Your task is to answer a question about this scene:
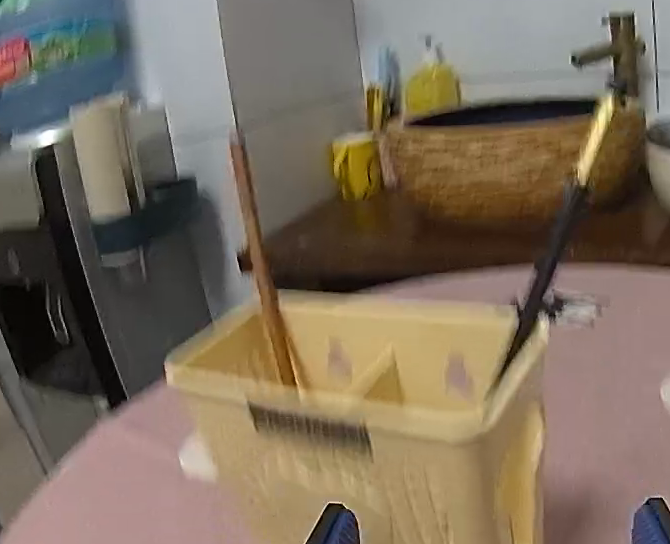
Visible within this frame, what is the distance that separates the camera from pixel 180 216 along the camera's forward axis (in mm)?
960

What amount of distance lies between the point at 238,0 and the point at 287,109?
0.22 m

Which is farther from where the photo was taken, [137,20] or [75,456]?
[137,20]

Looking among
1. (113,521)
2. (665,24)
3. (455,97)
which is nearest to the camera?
(113,521)

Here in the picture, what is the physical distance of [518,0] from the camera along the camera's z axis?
1.03 m

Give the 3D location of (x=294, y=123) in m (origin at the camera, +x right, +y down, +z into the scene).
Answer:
(-0.080, -0.264, 1.084)

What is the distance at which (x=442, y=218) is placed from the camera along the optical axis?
2.759 feet

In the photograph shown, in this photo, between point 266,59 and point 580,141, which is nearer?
point 580,141

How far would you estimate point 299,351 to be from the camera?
0.955ft

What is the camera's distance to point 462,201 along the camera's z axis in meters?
0.79

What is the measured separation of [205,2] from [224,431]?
0.85 m

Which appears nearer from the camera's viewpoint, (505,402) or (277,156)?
(505,402)

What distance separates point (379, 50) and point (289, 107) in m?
0.26

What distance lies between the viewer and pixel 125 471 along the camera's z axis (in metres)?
0.46

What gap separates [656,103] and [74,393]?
3.757ft

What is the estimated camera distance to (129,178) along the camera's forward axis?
34.05 inches

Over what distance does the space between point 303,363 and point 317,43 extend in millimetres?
959

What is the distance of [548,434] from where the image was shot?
385 millimetres

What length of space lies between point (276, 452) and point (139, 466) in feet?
0.96

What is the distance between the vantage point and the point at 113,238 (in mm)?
878

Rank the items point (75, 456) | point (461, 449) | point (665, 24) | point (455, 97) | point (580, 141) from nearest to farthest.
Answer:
point (461, 449) → point (75, 456) → point (580, 141) → point (665, 24) → point (455, 97)

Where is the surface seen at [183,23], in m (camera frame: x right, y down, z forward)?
(-0.269, -0.408, 0.944)

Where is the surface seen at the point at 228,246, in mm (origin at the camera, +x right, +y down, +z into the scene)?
(-188, -47, 1068)
